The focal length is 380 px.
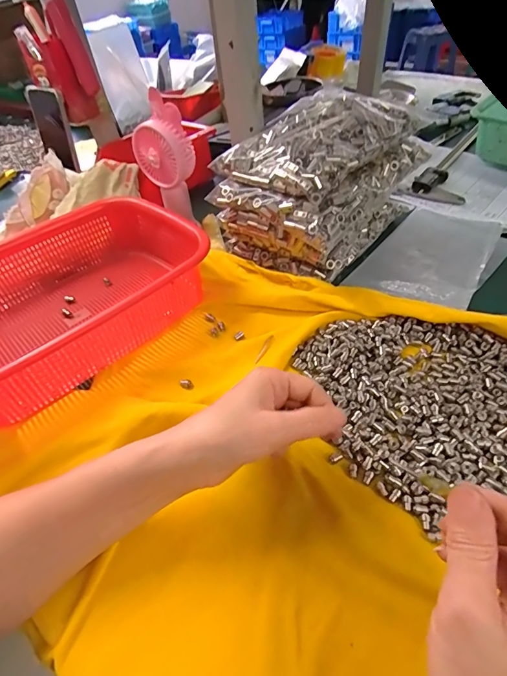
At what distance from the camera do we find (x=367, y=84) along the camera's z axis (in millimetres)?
609

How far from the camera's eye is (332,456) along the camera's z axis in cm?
29.7

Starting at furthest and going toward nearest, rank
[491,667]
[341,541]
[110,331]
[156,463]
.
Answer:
1. [110,331]
2. [341,541]
3. [156,463]
4. [491,667]

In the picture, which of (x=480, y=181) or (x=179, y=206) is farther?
(x=480, y=181)

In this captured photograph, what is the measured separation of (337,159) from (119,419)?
0.312 meters

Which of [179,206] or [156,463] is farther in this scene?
[179,206]

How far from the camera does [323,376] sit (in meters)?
0.347

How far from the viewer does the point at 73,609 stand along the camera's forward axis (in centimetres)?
23.9

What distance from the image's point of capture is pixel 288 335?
373mm

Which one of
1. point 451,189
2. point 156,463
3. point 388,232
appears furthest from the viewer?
point 451,189

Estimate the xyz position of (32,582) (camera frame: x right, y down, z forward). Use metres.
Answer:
(-0.129, 0.143, 0.222)

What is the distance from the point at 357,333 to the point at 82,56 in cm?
51.1

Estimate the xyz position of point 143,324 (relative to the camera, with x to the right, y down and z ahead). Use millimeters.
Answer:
(-110, -13, 380)

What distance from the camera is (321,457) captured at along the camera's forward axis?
29.8 cm

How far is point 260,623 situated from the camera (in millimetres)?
229

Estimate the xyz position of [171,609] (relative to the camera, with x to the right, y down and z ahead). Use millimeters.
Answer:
(-51, 169, 237)

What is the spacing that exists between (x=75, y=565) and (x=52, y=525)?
31 mm

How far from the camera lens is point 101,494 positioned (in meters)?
0.226

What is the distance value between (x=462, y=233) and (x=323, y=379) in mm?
298

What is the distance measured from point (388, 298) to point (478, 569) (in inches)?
10.78

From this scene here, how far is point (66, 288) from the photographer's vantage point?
0.463 m

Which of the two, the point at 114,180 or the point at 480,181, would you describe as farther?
the point at 480,181

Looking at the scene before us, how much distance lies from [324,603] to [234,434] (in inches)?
4.66
